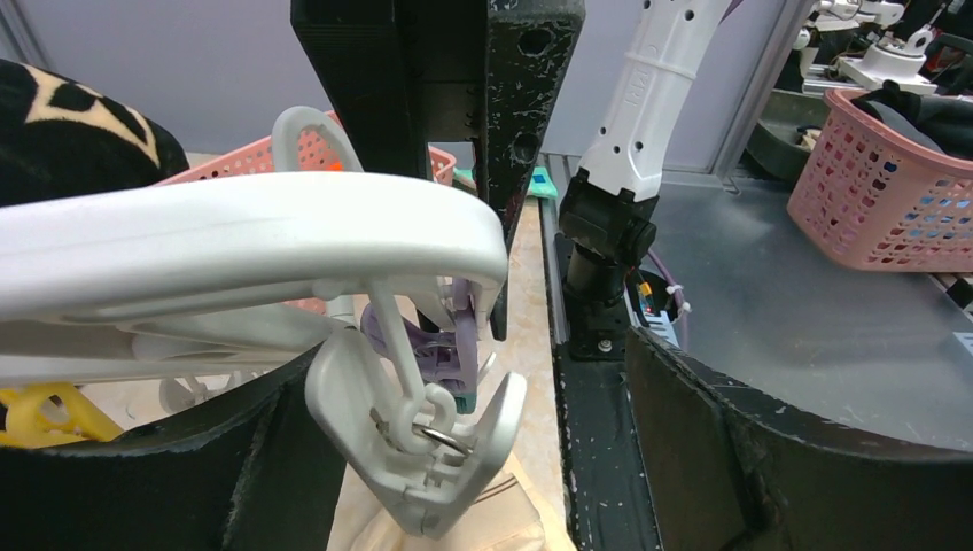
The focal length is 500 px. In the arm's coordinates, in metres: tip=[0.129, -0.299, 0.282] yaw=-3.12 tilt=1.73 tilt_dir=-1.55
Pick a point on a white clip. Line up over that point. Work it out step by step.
White clip: at (427, 459)
Spot straight below the gripper: below the picture
Offset right in the picture ≈ -0.013 m
Offset up in the picture ≈ -0.056 m (measured parallel to the ground, though from here the point appears above the landing spot)
Picture right, in the arm's axes = (cos(yaw), sin(yaw)) = (cos(-3.12), sin(-3.12)) = (-1.000, -0.022)
Picture up, in the arm's axes = (-sin(yaw), cos(yaw)) = (0.022, -1.000)
Move = offset right * picture right + offset up * picture up = -0.013 * (-1.000, -0.022) + (-0.056) * (0.022, -1.000) = (0.012, 0.056) m
Goal = tip + move = (0.129, -0.299) + (0.012, 0.056) = (0.141, -0.243) m
Distance to move = sqrt(0.012^2 + 0.056^2) = 0.057 m
Lined up already (within 0.02 m)? 0.057 >= 0.02, so no
